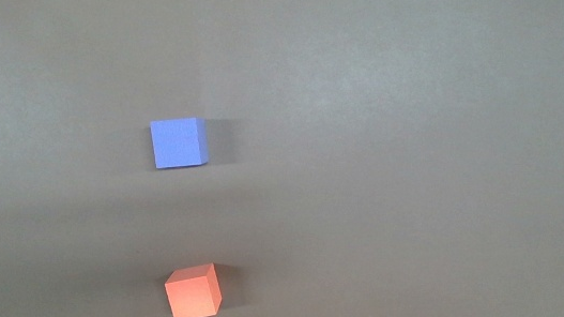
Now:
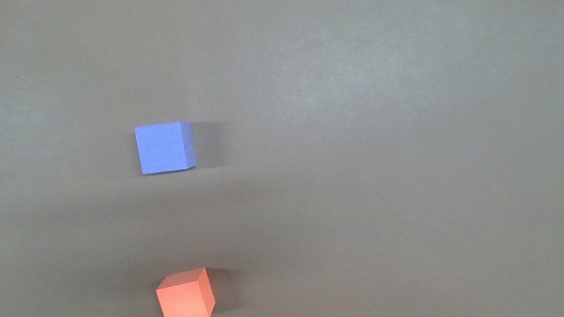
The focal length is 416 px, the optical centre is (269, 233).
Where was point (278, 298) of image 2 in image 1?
[284, 296]
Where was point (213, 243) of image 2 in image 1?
[222, 239]
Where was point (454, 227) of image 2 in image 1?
[460, 231]
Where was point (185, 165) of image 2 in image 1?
[199, 161]
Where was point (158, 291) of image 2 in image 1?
[167, 285]
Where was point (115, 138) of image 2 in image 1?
[129, 132]
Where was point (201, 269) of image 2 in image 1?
[210, 264]
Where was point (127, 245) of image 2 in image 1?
[137, 239]
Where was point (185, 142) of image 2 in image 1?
[200, 138]
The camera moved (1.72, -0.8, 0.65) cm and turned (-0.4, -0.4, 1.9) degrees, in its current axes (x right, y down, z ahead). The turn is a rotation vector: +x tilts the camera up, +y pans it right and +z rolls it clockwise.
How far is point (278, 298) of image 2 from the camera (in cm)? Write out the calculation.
Same point in image 1: (284, 296)
Lens distortion: small
Corrected for the turn = (284, 296) rotated by (0.4, 0.4, -1.9) degrees = (289, 292)
Shift in x = 289 - 278 = 11 px
Pixels from centre = 289 - 269 = 20 px
Depth = (focal length × move right - pixels from centre × move ahead) / shift = (416 × 1.72 - 20 × 0.65) / 11 = (715.52 - 13) / 11 = 702.52 / 11 = 63.9 cm
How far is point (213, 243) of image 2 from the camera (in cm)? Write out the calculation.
Same point in image 1: (222, 239)
Lens distortion: small
Corrected for the turn = (222, 239) rotated by (0.4, 0.4, -1.9) degrees = (225, 238)
Shift in x = 225 - 213 = 12 px
Pixels from centre = 225 - 269 = -44 px
Depth = (focal length × move right - pixels from centre × move ahead) / shift = (416 × 1.72 - (-44) × 0.65) / 12 = (715.52 - (-28.6)) / 12 = 744.12 / 12 = 62.0 cm
